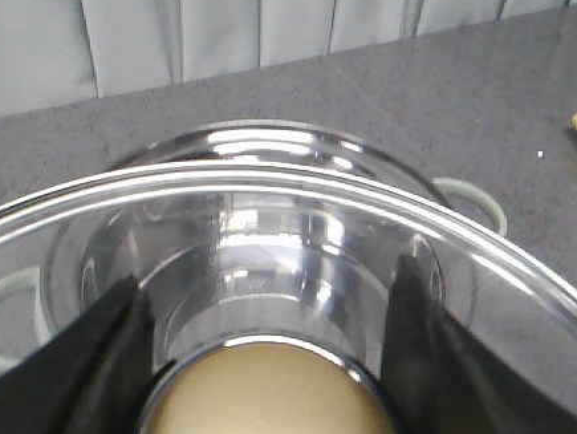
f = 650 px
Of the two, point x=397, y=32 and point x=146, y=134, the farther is point x=397, y=32.
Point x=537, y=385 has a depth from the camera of 39.3 centimetres.
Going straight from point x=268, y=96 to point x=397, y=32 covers 22.0 centimetres.
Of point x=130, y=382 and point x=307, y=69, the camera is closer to point x=130, y=382.
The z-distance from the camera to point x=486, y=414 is 8.3 centimetres.
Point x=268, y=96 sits 71.6 centimetres from the camera.
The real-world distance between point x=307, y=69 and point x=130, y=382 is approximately 68.9 centimetres.
